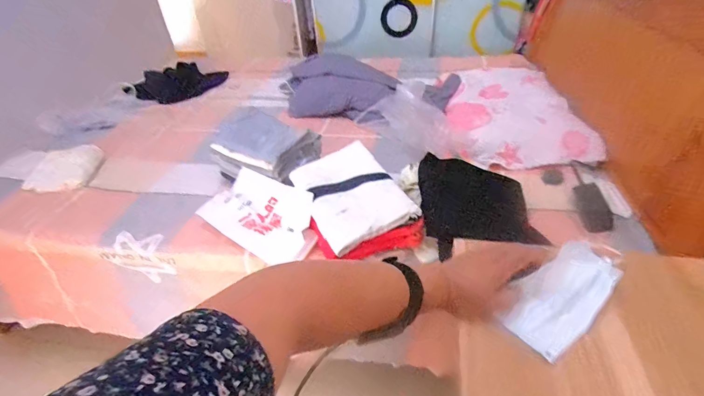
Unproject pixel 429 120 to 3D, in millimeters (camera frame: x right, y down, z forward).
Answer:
(223, -225, 1051)

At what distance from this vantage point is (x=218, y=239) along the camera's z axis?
95.5cm

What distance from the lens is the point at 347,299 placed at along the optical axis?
14.34 inches

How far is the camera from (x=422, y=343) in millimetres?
1068

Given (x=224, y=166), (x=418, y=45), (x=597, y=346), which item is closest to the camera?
(x=597, y=346)

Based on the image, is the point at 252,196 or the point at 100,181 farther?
the point at 100,181

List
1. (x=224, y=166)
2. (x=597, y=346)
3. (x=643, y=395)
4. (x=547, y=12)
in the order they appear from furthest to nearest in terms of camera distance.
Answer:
1. (x=547, y=12)
2. (x=224, y=166)
3. (x=597, y=346)
4. (x=643, y=395)

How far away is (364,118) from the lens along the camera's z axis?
1.349m

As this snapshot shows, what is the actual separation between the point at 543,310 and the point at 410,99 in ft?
2.367

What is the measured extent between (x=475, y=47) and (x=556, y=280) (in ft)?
6.107

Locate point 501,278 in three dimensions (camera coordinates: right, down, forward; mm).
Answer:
(182, 97, 440)

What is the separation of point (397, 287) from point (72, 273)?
1.229 meters

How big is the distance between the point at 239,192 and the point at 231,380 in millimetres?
814

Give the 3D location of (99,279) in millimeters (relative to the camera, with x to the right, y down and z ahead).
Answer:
(-857, 278, 1232)

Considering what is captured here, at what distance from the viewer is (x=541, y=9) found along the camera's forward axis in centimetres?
157.4

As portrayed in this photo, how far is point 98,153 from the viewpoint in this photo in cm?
116.7

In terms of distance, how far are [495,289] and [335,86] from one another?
1121 mm

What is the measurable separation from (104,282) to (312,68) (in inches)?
42.89

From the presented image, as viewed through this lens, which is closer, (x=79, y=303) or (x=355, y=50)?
(x=79, y=303)

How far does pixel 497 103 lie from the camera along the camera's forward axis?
129.6 centimetres

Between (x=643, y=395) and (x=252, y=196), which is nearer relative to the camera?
(x=643, y=395)

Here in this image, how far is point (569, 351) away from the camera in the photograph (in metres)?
0.394

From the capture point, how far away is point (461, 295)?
1.429ft
